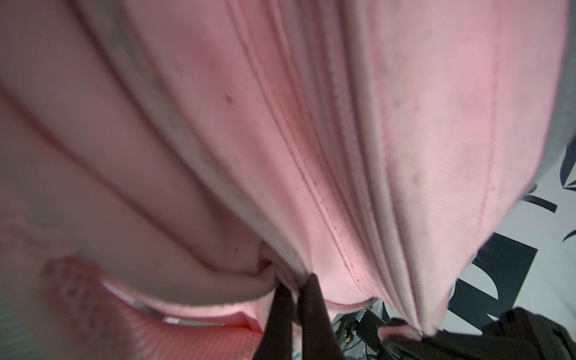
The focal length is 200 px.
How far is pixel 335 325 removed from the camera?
0.385 meters

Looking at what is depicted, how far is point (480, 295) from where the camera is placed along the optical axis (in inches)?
23.29

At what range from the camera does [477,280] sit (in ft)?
1.974

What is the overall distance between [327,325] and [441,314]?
0.344ft

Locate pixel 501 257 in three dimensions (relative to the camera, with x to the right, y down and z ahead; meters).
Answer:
(0.595, 0.229, 0.579)

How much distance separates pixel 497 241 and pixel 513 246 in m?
0.033

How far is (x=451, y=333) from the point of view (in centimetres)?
11.8

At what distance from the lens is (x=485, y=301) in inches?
22.94

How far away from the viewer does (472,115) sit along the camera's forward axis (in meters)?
0.054

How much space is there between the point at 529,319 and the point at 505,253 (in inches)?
26.36

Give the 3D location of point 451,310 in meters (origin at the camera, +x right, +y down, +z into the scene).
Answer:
(0.485, 0.402, 0.624)

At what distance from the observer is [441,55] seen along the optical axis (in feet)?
0.145

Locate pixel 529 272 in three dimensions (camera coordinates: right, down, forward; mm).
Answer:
(632, 254, 542)

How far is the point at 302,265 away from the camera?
3.57 inches

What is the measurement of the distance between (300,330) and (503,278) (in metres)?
0.797
